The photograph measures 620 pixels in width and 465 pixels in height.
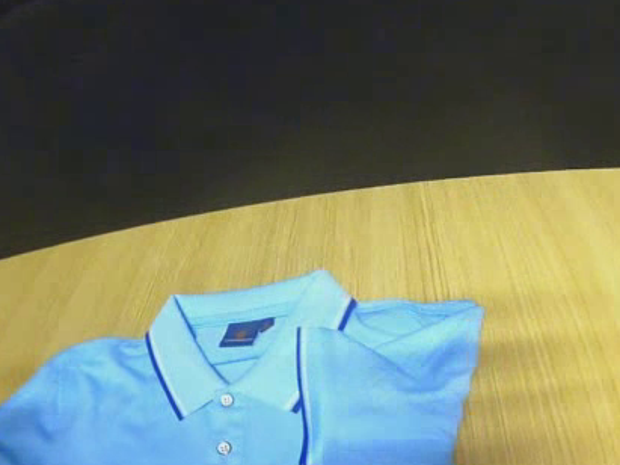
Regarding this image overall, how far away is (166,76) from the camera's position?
37.2 centimetres

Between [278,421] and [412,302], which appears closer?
[278,421]

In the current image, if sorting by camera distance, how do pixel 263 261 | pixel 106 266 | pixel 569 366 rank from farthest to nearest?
1. pixel 106 266
2. pixel 263 261
3. pixel 569 366

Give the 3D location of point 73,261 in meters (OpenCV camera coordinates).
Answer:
(-0.278, 0.027, 0.521)

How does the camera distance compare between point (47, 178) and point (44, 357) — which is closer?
point (44, 357)

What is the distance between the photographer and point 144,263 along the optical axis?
0.47 m

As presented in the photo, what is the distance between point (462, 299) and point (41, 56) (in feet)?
1.35

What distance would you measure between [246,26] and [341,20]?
69 millimetres

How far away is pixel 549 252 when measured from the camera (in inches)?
13.76

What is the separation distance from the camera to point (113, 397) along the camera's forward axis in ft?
1.09

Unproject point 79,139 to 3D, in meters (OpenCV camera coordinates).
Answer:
(-0.222, -0.109, 0.424)

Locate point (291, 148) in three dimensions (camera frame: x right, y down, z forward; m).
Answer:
(-0.018, -0.088, 0.441)

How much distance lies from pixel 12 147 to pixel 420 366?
44.6 cm

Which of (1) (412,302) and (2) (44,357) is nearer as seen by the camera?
(1) (412,302)

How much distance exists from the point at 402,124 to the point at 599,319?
0.24m

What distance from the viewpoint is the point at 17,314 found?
0.47m

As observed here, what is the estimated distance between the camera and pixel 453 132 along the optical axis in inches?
16.25

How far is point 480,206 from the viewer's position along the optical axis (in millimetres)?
419

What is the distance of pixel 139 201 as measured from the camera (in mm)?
499

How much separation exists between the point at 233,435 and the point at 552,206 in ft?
1.12

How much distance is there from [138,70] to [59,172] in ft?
0.55

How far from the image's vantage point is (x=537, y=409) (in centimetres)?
24.2

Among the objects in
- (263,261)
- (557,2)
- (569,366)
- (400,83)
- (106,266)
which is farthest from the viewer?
(106,266)
